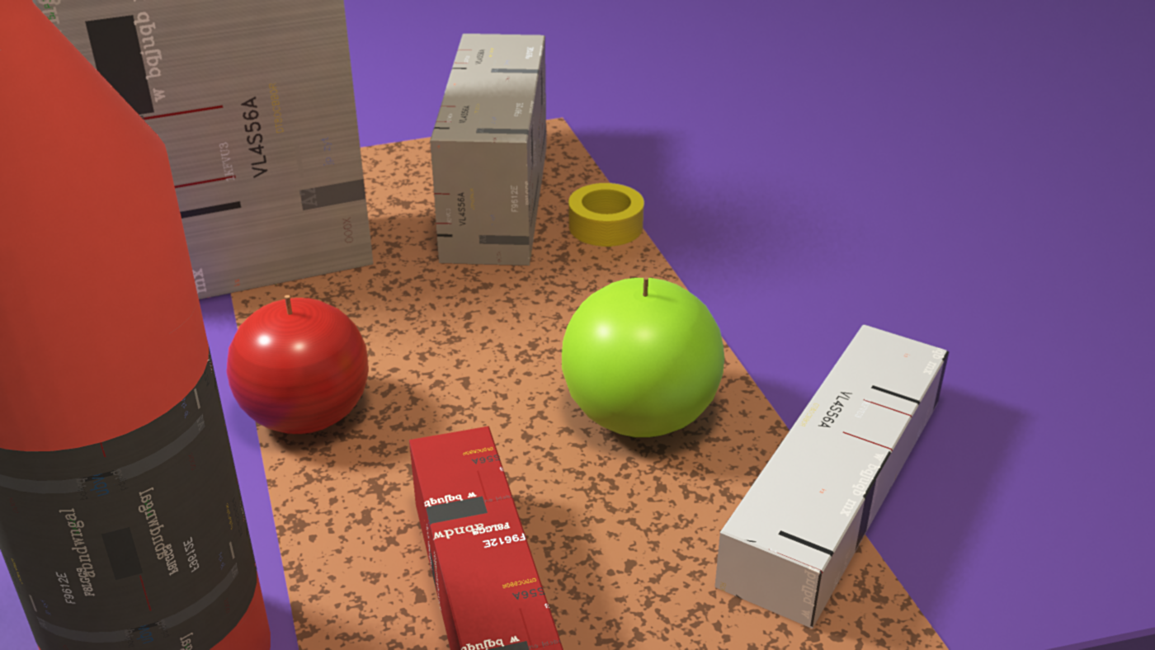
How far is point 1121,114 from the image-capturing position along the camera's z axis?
3.105 feet

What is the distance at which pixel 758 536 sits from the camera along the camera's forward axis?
531 mm

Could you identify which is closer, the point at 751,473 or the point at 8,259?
the point at 8,259

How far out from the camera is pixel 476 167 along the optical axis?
0.729 meters

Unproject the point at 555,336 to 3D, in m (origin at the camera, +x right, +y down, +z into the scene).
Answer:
(-0.013, 0.006, 0.709)

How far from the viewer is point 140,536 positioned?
430 mm

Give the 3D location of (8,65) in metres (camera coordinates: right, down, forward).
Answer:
(-0.161, -0.074, 0.350)

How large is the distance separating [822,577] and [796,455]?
70 millimetres

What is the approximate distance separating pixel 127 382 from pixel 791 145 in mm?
608

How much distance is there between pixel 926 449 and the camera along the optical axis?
2.076ft

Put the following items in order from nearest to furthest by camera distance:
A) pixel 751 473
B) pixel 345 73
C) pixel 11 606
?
pixel 11 606, pixel 751 473, pixel 345 73

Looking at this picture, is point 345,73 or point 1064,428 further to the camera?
point 345,73

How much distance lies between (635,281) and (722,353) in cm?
5.6

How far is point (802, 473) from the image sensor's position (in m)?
0.563

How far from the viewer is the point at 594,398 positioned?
60.4cm

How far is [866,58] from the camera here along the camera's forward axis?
102.9 cm

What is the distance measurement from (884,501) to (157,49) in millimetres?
438

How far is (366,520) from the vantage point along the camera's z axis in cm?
58.8

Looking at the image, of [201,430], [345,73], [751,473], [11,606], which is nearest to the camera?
[201,430]

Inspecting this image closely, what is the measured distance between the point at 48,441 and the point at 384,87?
628 mm

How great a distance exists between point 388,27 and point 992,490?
0.691 metres

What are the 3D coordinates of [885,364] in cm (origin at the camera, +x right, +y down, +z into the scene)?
(15.7, 2.0, 62.9)
